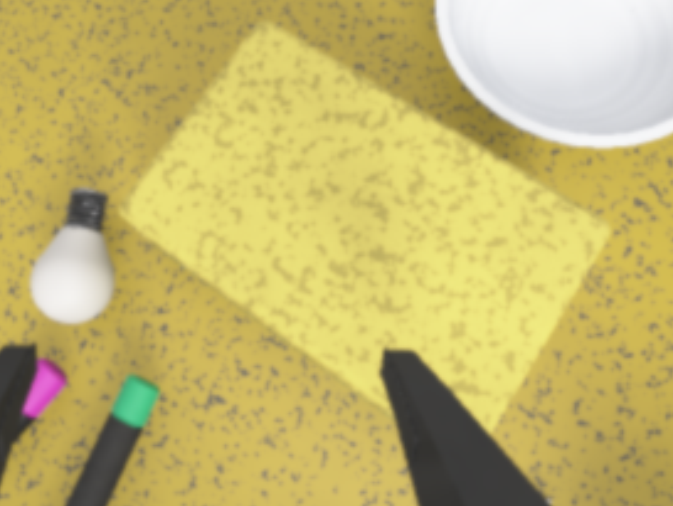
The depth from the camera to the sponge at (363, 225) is 16.9 cm.
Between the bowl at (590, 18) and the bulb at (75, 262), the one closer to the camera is the bulb.
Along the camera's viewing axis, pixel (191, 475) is 19.5 cm out.
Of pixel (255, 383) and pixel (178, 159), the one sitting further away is pixel (255, 383).
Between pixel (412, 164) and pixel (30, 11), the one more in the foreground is pixel (412, 164).
